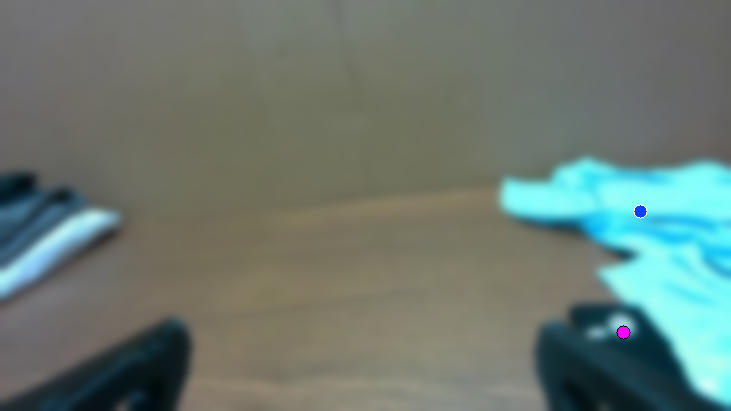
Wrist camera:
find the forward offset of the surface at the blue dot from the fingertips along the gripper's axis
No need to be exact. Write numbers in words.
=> twenty-nine centimetres
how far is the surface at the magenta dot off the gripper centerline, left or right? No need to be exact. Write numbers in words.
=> twenty-one centimetres to the right
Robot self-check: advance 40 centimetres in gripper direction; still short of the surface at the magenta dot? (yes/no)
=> no
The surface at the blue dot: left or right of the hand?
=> right
